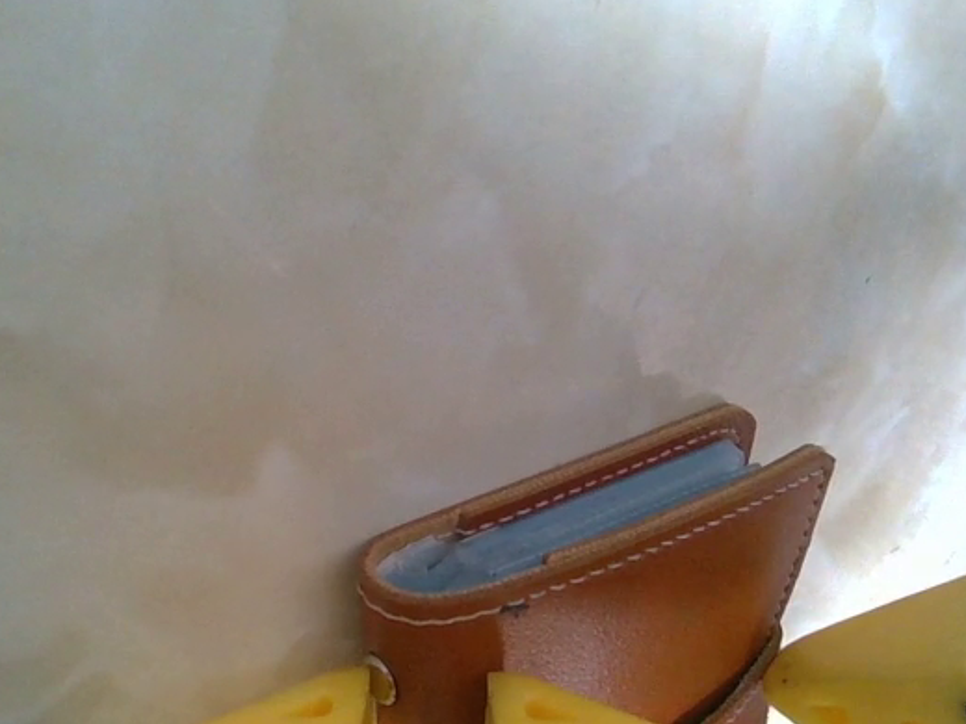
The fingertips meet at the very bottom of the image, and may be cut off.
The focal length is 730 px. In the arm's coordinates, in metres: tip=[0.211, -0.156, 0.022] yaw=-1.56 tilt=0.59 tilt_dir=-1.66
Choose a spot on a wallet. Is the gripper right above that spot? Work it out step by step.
Wallet: pixel (625, 574)
Going straight down, the gripper lands at: (430, 707)
Offset right in the image ≈ 0.024 m
Offset up in the image ≈ 0.016 m
Image right, in the arm's axes = (cos(yaw), sin(yaw)) = (cos(-1.56), sin(-1.56)) = (0.011, -1.000)
Image up, in the arm's axes = (-sin(yaw), cos(yaw)) = (1.000, 0.011)
Move = offset right · image right + offset up · image up = 0.024 · (0.011, -1.000) + 0.016 · (1.000, 0.011) = (0.016, -0.024) m
Goal = tip + move = (0.211, -0.156) + (0.016, -0.024) = (0.227, -0.180) m
Distance to move = √(0.016² + (-0.024)²) = 0.029 m
Lined up (within 0.02 m)? 0.029 ≥ 0.02, so no
